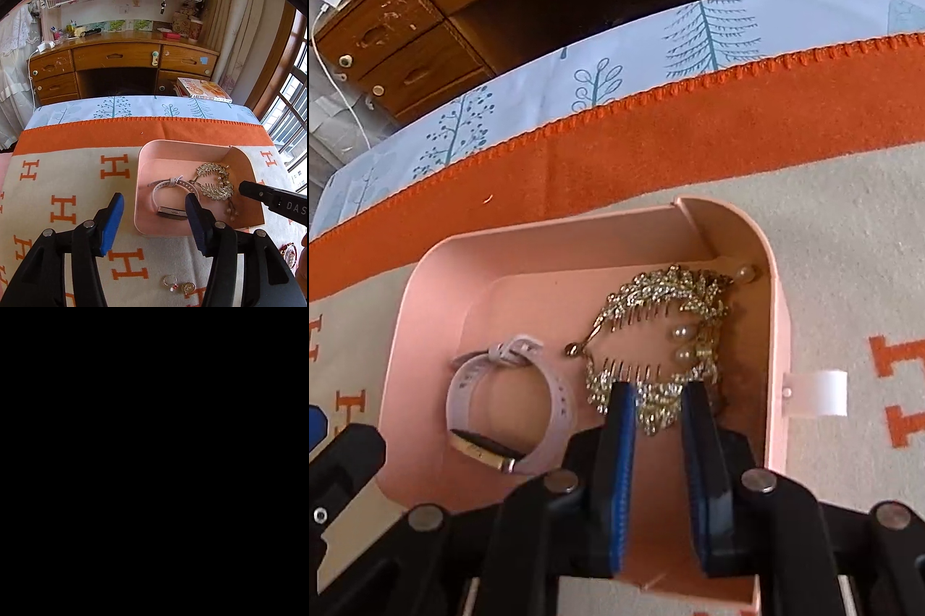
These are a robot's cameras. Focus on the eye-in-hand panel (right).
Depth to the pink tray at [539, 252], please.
About 20.2 centimeters from the camera.
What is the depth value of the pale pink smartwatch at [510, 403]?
Looks like 21.0 centimeters.
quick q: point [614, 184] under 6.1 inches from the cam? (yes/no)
no
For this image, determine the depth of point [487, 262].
Looks like 21.8 centimeters.
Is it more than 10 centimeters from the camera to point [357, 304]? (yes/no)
yes
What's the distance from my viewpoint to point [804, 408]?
Depth: 12.8 centimeters.
